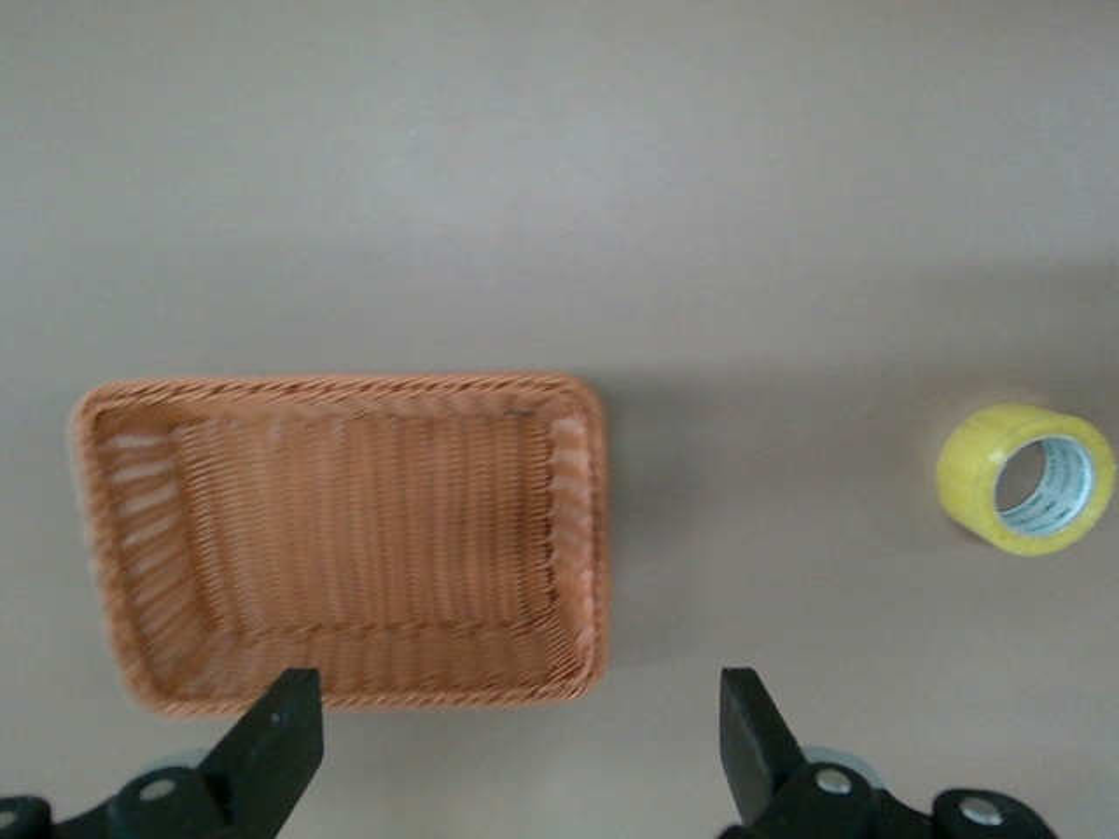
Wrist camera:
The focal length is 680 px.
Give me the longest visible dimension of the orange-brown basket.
It measures roughly 34.3 cm.
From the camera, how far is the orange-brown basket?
51.5 cm from the camera.
